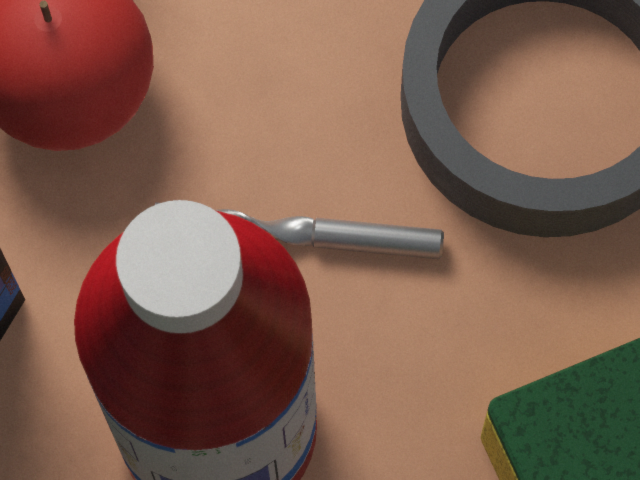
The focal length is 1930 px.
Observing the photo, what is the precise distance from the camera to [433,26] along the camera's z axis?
639 millimetres

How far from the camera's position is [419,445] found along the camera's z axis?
615 mm

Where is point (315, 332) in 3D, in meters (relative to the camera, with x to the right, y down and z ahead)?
(-0.001, 0.030, 0.628)

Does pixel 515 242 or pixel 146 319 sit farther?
pixel 515 242

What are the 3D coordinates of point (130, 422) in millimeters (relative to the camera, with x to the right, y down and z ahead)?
(-50, 48, 507)

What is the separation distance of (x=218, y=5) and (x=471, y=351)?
0.151 m

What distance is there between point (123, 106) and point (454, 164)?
108 mm

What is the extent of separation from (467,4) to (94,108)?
131mm

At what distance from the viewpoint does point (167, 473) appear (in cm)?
54.9

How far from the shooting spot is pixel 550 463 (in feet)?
1.880

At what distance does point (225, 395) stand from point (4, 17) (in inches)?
6.90

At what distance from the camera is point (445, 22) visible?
640mm

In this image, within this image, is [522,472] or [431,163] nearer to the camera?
[522,472]

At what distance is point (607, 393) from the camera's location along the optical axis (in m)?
0.580

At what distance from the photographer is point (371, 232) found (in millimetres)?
629

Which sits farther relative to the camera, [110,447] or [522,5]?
[522,5]

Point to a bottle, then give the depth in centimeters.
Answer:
[200, 348], 48.4 centimeters

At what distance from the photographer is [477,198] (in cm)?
62.5
